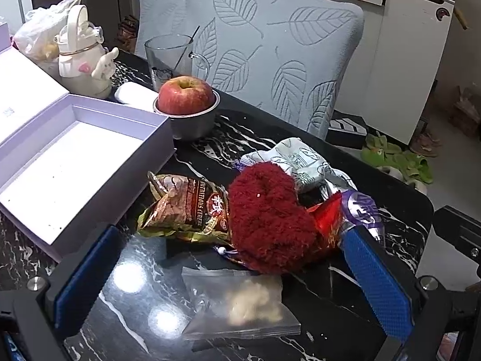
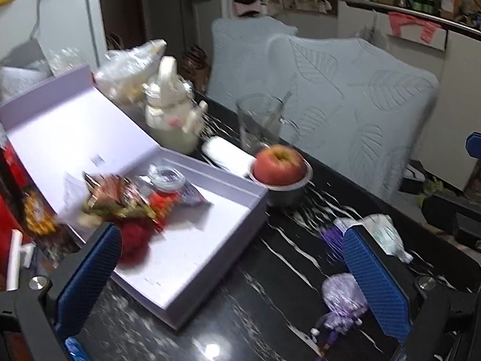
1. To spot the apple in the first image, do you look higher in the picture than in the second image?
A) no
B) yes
B
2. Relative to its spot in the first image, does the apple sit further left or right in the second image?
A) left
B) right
B
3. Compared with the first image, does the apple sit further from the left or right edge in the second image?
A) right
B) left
B
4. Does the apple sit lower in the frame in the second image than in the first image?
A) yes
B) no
A
